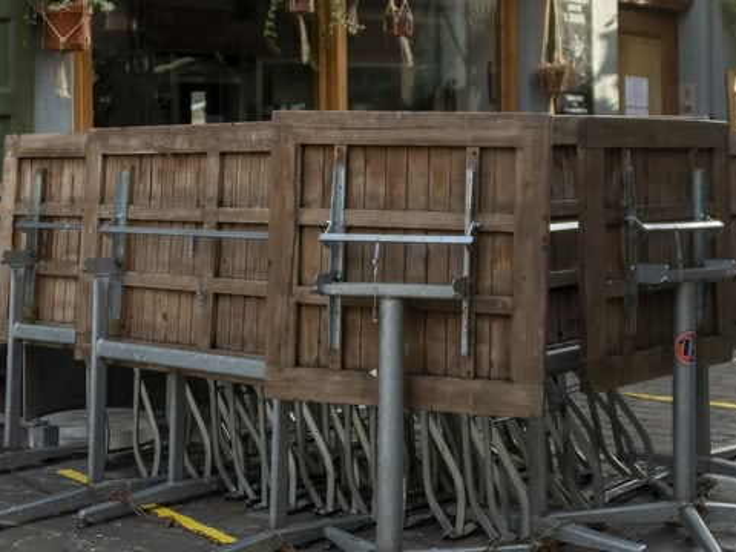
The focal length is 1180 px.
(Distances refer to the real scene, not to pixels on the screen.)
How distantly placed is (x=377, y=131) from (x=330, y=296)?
0.63 m

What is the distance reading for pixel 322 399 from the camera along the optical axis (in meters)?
4.38

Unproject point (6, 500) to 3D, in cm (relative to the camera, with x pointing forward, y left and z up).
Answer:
(575, 177, -110)

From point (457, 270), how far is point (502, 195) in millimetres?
307

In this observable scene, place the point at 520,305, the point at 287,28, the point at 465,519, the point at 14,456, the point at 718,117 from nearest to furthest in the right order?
the point at 520,305 → the point at 465,519 → the point at 14,456 → the point at 287,28 → the point at 718,117

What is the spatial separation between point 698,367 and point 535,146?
176cm

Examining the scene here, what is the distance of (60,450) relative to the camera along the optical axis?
6.41 m

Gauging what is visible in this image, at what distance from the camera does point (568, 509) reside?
5.19 metres

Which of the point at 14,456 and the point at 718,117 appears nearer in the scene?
the point at 14,456

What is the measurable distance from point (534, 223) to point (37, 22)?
435 cm

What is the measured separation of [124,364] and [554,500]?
202cm

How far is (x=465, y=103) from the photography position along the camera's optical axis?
10424 millimetres

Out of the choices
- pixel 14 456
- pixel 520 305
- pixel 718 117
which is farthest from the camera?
pixel 718 117

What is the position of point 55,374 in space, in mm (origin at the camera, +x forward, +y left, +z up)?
(7137, 1901, -603)

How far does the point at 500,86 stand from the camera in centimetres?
1057

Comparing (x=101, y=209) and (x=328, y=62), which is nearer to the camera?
(x=101, y=209)

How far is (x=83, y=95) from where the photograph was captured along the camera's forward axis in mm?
7701

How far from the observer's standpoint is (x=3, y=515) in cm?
517

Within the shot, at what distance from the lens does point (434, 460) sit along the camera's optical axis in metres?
5.34

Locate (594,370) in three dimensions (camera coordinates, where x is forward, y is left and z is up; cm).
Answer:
(455, -86, -36)

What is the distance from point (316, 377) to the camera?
4.39 m

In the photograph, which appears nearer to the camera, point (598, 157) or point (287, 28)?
point (598, 157)

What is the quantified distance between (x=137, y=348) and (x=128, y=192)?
0.71m
